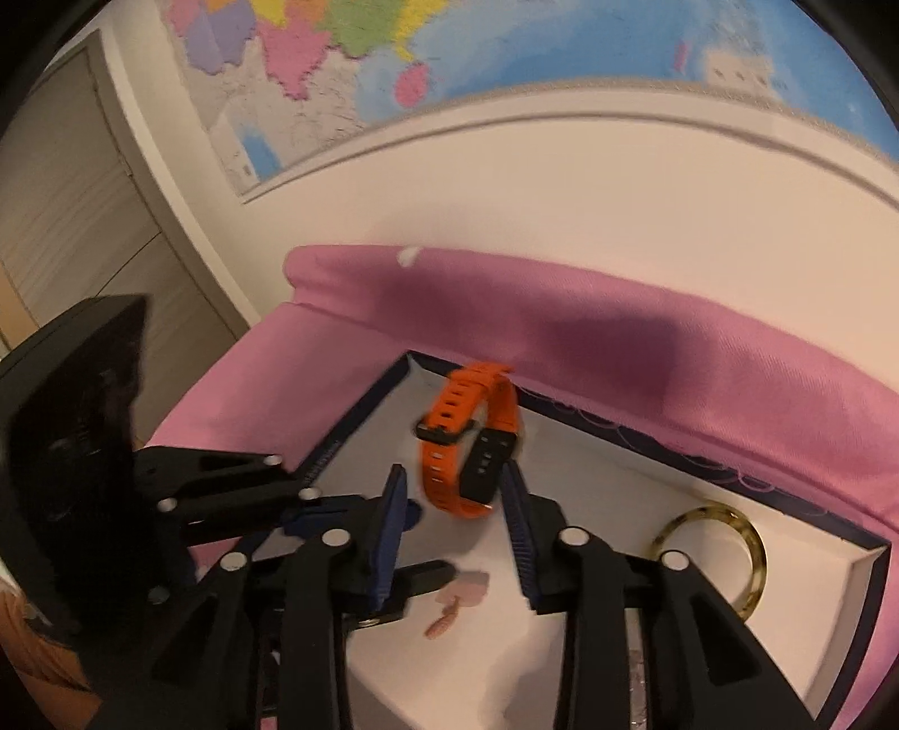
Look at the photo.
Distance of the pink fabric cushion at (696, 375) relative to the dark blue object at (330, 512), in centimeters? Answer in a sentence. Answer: The direct distance between the dark blue object at (330, 512) and the pink fabric cushion at (696, 375) works out to 19.3 centimeters.
